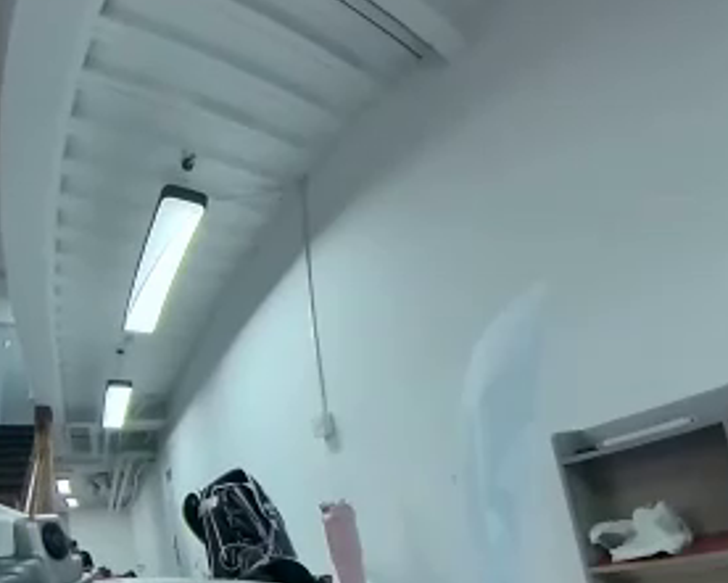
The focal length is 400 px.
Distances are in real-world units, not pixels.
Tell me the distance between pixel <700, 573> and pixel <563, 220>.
Estimated: 85 centimetres.

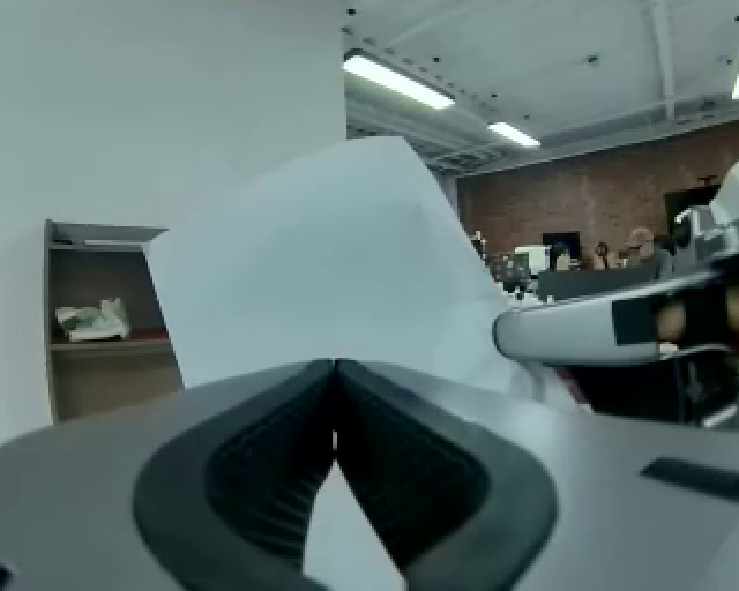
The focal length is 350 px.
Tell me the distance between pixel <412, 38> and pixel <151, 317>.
Estimated: 259 centimetres.

